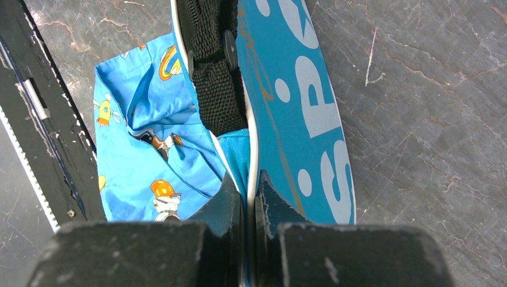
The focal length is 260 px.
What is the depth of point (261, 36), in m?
0.175
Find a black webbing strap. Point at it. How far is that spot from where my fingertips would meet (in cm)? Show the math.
Where the fingertips would meet: pixel (249, 173), depth ≈ 15.0 cm
Black webbing strap: pixel (208, 20), depth ≈ 9.7 cm
Ahead = object depth - fingertip depth = 9.7 - 15.0 = -5.3 cm
Right of the fingertips ≈ -1.5 cm
Down from the fingertips ≈ -6.3 cm
Distance = √(ahead² + right² + down²) = √((-5.3)² + (-1.5)² + (-6.3)²) = 8.4 cm
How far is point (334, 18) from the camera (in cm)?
31.0
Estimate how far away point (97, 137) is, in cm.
36.6
